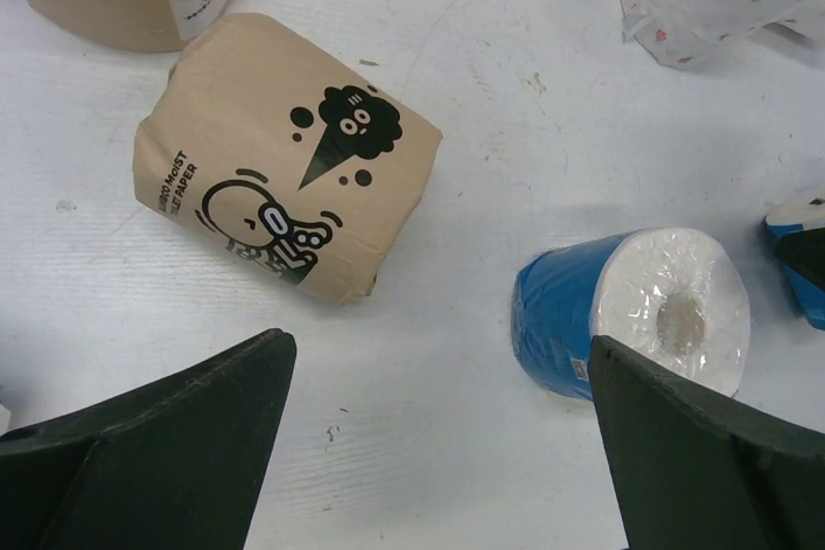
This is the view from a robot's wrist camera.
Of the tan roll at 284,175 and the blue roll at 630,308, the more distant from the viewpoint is the blue roll.
